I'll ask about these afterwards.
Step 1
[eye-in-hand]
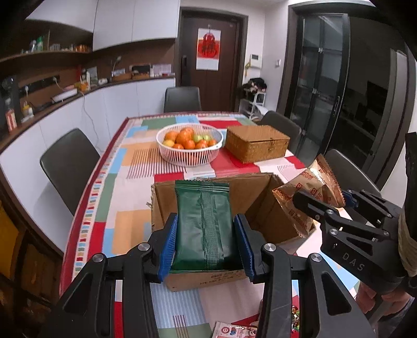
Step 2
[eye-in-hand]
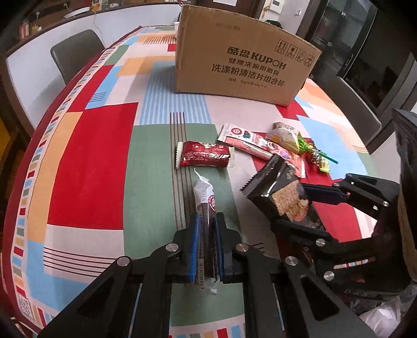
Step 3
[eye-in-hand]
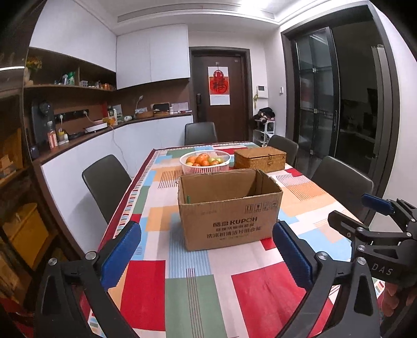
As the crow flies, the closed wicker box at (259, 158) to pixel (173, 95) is 190.1 cm.
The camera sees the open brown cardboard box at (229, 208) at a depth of 32.0 cm.
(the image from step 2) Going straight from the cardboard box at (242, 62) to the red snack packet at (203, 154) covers 16.2 cm.
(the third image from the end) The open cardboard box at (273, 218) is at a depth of 30.8 cm.
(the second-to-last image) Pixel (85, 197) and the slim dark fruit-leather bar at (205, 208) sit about 12.3 cm from each other.
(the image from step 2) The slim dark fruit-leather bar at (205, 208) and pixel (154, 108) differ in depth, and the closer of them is the slim dark fruit-leather bar at (205, 208).
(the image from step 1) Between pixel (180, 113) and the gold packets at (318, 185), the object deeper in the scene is pixel (180, 113).
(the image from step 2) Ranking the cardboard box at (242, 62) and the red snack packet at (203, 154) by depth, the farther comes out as the cardboard box.
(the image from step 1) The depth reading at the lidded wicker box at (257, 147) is 56.1 cm.
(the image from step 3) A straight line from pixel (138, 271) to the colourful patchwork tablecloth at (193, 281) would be 13.4 cm long.
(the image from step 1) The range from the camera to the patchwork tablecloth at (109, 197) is 40.6 cm.
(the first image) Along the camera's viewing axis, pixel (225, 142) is 67.0 cm out.
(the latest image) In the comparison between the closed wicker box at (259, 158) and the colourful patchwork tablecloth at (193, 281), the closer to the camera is the colourful patchwork tablecloth.
